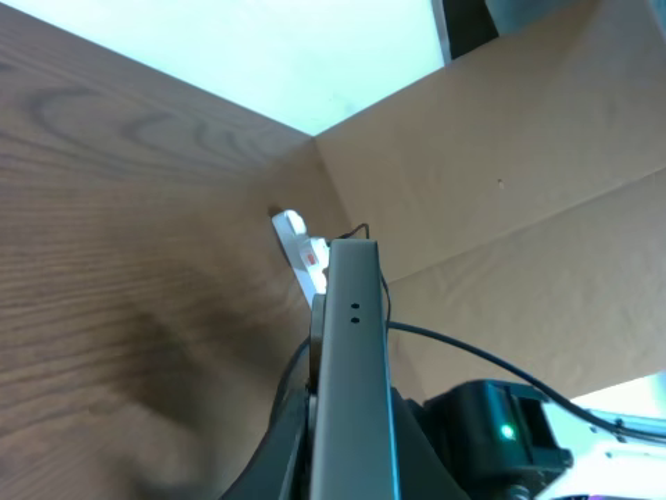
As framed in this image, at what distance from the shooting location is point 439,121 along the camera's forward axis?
103.2 centimetres

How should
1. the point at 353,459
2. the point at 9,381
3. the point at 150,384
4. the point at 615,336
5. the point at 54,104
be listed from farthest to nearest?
1. the point at 615,336
2. the point at 54,104
3. the point at 150,384
4. the point at 9,381
5. the point at 353,459

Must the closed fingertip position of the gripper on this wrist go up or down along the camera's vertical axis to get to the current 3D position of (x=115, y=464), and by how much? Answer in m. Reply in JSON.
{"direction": "down", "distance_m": 0.115}

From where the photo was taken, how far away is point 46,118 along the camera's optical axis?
396mm

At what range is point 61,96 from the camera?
1.390 feet

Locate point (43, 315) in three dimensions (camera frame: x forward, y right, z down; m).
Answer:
(0.320, -0.199, 0.045)

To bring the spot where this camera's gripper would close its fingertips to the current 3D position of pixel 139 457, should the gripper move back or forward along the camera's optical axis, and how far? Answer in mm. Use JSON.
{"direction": "forward", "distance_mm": 244}

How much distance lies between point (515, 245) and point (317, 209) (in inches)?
17.73

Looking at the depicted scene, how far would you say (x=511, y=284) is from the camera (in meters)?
0.998

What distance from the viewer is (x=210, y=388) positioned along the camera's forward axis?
43.8 centimetres

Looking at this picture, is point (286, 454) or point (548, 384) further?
point (548, 384)

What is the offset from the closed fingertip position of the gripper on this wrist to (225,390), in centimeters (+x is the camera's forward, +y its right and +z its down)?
(36.1, -11.1, 10.7)

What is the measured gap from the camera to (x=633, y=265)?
91.9 centimetres

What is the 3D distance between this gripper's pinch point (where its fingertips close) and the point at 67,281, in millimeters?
325

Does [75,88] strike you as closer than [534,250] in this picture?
Yes

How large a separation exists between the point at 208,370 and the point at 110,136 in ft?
0.825

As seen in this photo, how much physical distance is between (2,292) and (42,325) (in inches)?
1.28

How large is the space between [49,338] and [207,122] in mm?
428

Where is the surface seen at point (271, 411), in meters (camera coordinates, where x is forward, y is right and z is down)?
(0.510, -0.069, 0.182)

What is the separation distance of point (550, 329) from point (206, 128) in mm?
819

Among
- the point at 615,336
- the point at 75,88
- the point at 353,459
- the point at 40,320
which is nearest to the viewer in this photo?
the point at 353,459

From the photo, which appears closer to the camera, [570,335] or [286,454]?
[286,454]

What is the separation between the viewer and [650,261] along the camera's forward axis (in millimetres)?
908

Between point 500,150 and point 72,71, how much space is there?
32.65 inches

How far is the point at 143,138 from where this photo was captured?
20.09 inches

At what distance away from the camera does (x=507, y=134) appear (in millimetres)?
982

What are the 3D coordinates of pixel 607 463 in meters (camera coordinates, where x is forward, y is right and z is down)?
(0.300, 0.191, 0.149)
